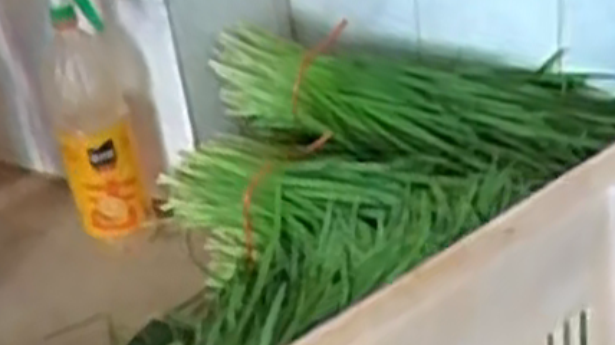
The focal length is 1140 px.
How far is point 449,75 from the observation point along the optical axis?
1.337m

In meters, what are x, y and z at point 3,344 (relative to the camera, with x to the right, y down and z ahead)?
(-0.375, 0.212, 1.420)

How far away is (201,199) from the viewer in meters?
1.332

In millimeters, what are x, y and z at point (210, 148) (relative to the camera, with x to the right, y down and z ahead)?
(-112, -27, 1343)

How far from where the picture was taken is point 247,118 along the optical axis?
4.712 ft

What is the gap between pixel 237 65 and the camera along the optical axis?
139.8 centimetres

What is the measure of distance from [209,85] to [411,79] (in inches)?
10.14

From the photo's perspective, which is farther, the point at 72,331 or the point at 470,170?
the point at 72,331

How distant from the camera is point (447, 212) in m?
1.178

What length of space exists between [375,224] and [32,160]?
63.2 cm

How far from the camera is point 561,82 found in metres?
1.434

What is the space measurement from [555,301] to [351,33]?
3.068 feet

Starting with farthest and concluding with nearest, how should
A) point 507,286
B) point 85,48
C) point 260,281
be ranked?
point 85,48
point 260,281
point 507,286

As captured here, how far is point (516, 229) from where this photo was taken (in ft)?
1.531

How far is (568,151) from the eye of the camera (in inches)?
52.88

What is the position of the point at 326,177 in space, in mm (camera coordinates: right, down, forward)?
(21, 6, 1228)

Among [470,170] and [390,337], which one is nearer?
[390,337]

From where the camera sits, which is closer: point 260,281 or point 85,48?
point 260,281

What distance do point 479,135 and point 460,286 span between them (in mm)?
891

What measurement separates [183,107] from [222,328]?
0.359 meters

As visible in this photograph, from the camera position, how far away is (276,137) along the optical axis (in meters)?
1.438

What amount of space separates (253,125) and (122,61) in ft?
0.578

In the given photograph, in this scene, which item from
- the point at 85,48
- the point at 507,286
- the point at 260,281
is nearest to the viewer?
the point at 507,286
